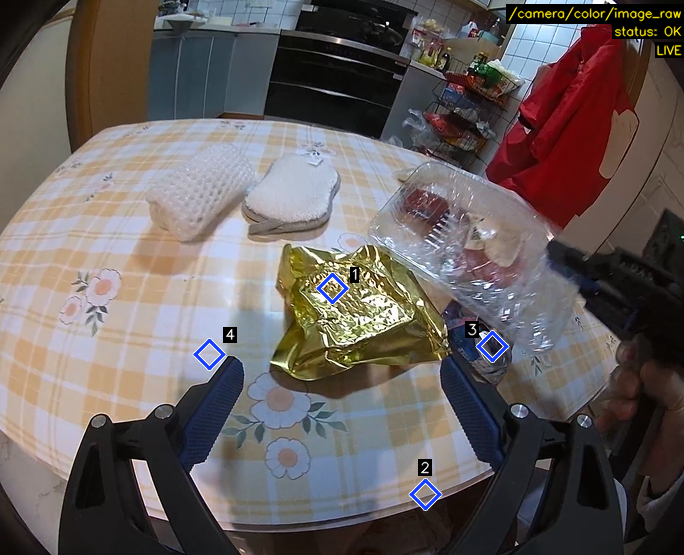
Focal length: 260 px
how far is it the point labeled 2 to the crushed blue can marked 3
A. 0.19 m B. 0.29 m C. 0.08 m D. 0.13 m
D. 0.13 m

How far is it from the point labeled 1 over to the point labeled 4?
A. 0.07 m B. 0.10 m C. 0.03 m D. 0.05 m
B. 0.10 m

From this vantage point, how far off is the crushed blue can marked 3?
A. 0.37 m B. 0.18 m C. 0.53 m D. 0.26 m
B. 0.18 m

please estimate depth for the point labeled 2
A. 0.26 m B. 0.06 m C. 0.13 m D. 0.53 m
C. 0.13 m

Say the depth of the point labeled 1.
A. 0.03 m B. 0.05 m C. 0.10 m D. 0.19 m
D. 0.19 m

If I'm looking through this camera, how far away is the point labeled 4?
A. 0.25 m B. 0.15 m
B. 0.15 m

